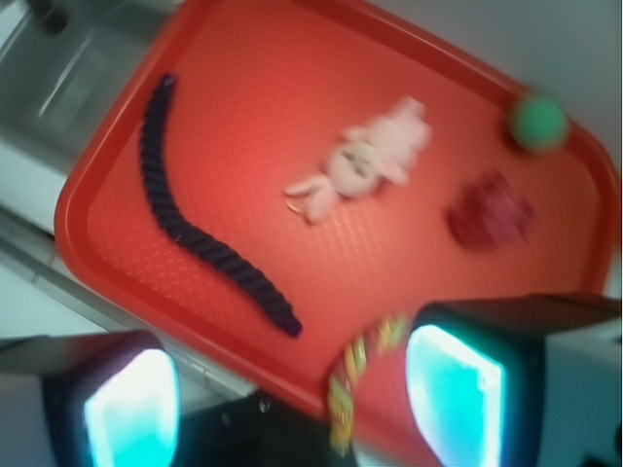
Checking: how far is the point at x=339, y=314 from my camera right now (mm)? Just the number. 232
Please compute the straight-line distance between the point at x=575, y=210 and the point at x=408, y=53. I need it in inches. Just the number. 7.6
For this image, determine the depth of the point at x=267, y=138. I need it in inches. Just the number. 9.7
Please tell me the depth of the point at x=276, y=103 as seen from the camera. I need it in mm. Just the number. 249
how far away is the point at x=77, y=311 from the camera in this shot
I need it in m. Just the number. 0.225
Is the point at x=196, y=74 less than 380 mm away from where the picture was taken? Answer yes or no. yes
